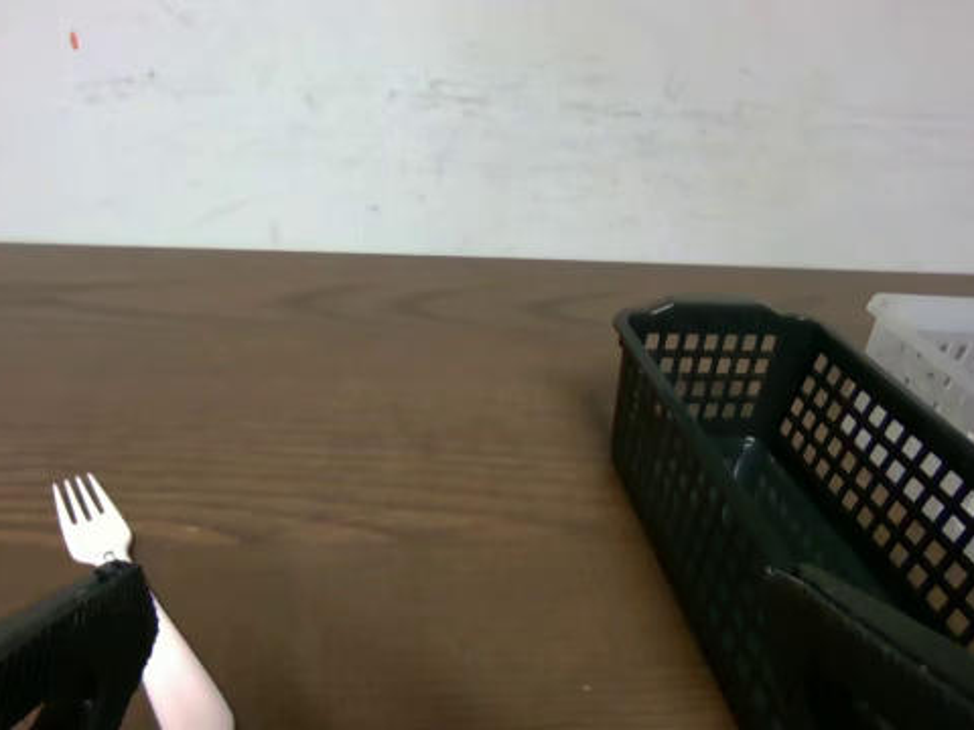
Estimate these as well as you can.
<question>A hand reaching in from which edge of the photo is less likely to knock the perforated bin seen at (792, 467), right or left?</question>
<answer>left</answer>
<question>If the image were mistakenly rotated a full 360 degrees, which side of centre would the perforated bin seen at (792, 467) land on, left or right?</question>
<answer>right</answer>
